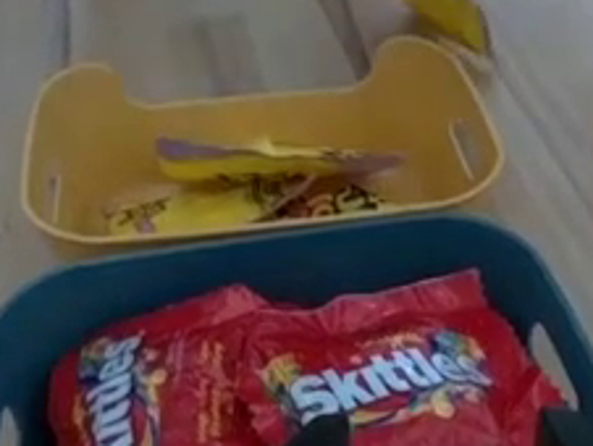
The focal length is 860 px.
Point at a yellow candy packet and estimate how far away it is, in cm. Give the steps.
Position in the image: (224, 203)
Endpoints: (105, 214), (294, 197)
Size in pixels = √((294 - 105)² + (214 - 197)²) = 190 px
Physical size ≈ 7.3 cm
Distance from the camera = focal length × physical size / size in pixels = 860 × 7.3 / 190 = 33.0 cm
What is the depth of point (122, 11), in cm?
46.5
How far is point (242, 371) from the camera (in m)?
0.216
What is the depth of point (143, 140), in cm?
33.6
